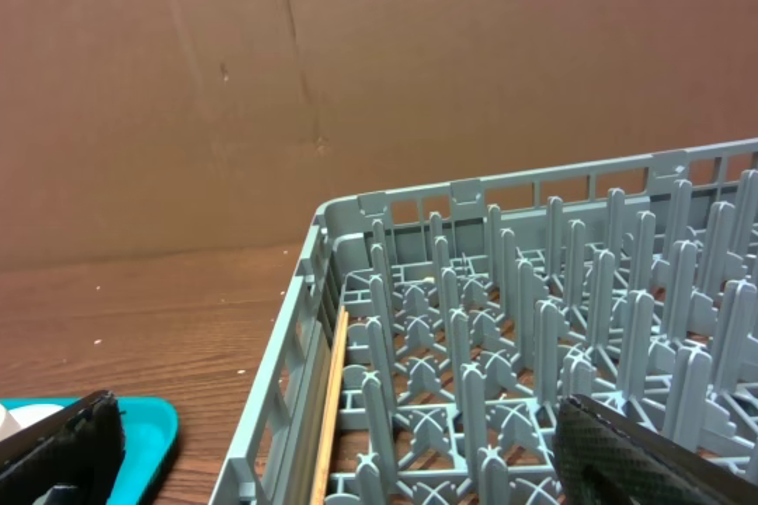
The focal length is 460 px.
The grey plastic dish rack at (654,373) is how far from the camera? about 31.2 centimetres
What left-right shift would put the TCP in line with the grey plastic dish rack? right 21.8 centimetres
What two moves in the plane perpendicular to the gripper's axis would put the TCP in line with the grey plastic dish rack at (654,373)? right 21.8 centimetres, then down 13.6 centimetres
